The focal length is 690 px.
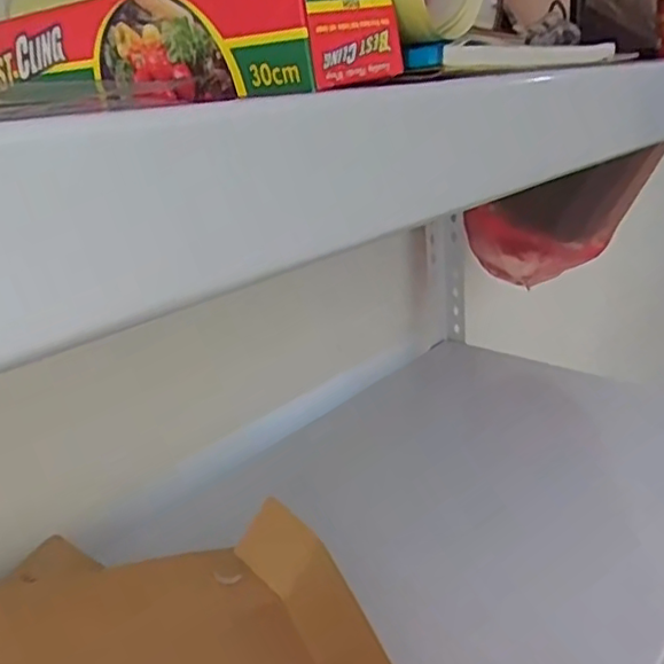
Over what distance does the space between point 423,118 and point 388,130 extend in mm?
43

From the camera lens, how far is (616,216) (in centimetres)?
80.0

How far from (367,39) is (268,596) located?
0.345 meters

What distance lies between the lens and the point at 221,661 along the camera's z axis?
1.315 ft

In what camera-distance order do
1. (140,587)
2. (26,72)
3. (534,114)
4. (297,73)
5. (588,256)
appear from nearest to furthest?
1. (297,73)
2. (26,72)
3. (140,587)
4. (534,114)
5. (588,256)

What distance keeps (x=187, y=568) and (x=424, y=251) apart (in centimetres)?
52.7

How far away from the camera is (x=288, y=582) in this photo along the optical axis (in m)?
0.458

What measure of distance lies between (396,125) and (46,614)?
0.589 meters

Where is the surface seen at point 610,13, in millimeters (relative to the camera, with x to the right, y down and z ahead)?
(264, -302, 652)

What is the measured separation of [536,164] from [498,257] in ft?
0.389

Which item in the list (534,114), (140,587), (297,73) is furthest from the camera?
(534,114)

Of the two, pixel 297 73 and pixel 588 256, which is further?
pixel 588 256

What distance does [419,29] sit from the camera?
0.291 metres

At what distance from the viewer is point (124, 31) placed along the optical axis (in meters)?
0.323

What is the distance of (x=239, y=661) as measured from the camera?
40.4 cm

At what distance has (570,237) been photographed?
2.631 ft

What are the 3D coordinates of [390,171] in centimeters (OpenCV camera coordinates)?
(7.0, -19.0, 82.3)

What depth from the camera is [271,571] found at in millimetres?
465

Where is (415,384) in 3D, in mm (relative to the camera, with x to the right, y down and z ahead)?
(104, 65, 851)

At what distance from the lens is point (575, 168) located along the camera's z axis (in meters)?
0.748

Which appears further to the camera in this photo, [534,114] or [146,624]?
[534,114]

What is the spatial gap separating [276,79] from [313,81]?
1.9cm

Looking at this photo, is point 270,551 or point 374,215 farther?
point 374,215
